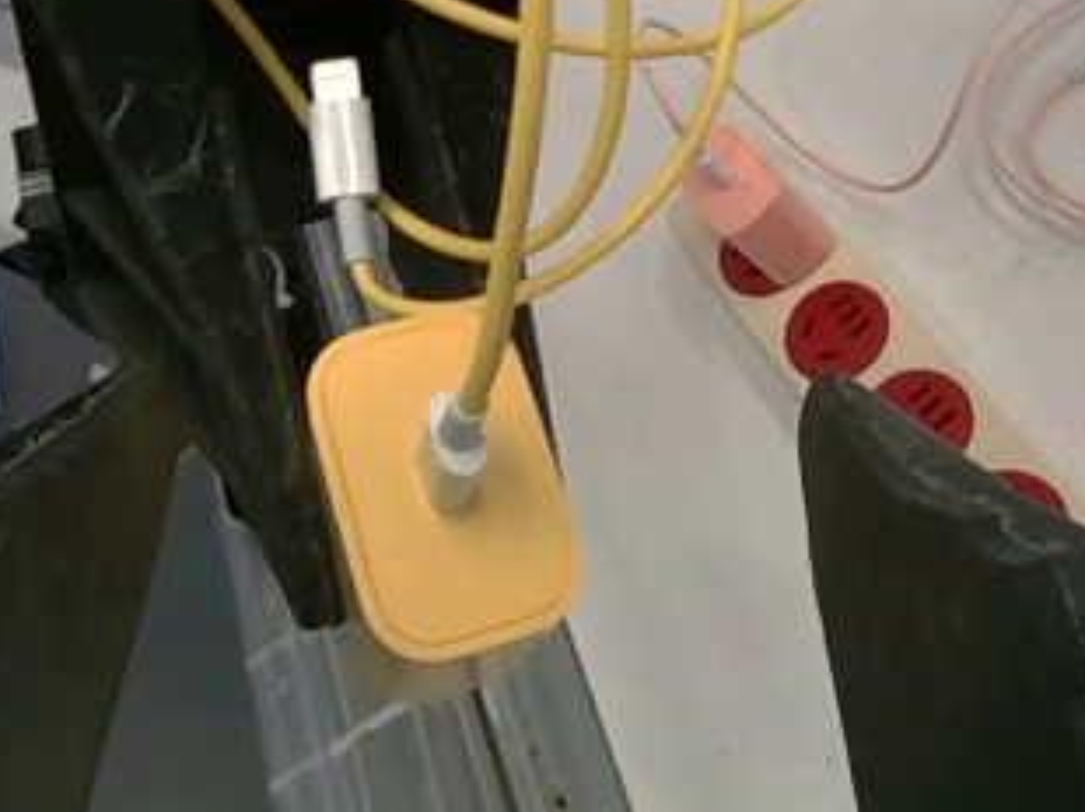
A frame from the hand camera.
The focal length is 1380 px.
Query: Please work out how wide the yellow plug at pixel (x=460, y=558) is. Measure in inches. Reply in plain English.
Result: Width-wise, the yellow plug at pixel (x=460, y=558) comes in at 1.1 in.
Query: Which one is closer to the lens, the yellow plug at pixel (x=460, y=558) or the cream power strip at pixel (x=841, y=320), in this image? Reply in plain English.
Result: Of the yellow plug at pixel (x=460, y=558) and the cream power strip at pixel (x=841, y=320), the shallower in depth is the yellow plug.
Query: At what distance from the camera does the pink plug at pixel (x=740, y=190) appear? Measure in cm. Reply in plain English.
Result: In this image, the depth of the pink plug at pixel (x=740, y=190) is roughly 45.6 cm.
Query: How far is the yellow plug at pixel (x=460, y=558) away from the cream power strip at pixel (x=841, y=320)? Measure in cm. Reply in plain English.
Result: A string stretched from the yellow plug at pixel (x=460, y=558) to the cream power strip at pixel (x=841, y=320) would measure 32.0 cm.
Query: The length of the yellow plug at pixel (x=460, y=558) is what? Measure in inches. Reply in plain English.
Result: Physically, the yellow plug at pixel (x=460, y=558) is about 1.7 in in length.
